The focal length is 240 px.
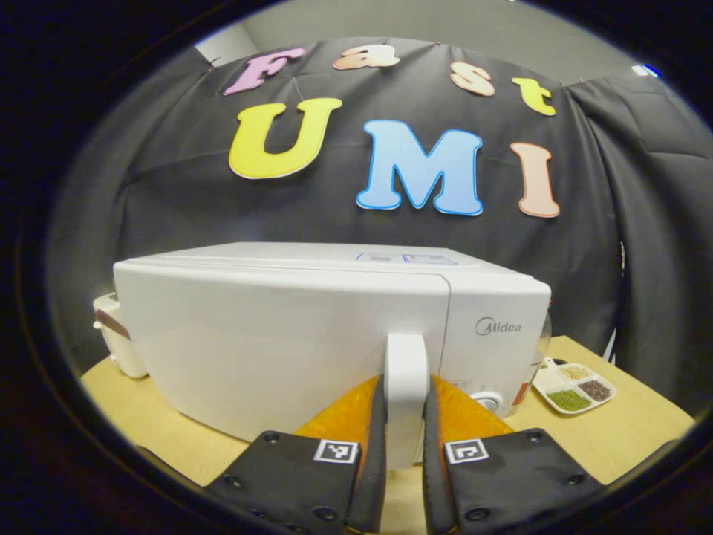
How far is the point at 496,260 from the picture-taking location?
0.595 meters

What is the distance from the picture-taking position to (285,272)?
14.2 centimetres

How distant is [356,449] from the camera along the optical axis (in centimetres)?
6.7

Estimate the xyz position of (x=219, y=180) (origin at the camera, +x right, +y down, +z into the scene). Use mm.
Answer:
(-417, -283, 569)

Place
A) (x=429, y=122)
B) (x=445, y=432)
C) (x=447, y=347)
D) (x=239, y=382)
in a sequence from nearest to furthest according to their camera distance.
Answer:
(x=445, y=432)
(x=447, y=347)
(x=239, y=382)
(x=429, y=122)

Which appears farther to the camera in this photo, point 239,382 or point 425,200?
point 425,200

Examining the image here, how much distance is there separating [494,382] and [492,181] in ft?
2.192

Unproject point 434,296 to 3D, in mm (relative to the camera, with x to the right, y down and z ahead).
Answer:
(42, 18, 124)

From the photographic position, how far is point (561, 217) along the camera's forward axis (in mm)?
564

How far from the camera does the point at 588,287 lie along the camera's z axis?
540mm

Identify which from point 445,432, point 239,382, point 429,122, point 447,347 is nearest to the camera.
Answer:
point 445,432

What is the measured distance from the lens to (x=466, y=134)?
57.1 centimetres

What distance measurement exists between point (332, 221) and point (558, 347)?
0.700 metres

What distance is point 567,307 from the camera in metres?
0.557

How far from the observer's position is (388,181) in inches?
23.06

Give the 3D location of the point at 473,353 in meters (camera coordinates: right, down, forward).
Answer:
(0.072, 0.063, 0.128)

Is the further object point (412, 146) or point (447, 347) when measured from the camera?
point (412, 146)

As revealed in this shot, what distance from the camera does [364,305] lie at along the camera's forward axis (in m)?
0.129

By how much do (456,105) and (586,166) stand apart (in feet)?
1.994

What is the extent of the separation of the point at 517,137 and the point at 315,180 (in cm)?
70.3

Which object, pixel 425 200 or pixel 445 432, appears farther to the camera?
pixel 425 200

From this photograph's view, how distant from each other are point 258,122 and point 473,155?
0.683 meters

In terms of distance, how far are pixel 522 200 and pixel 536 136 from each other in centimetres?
36.0
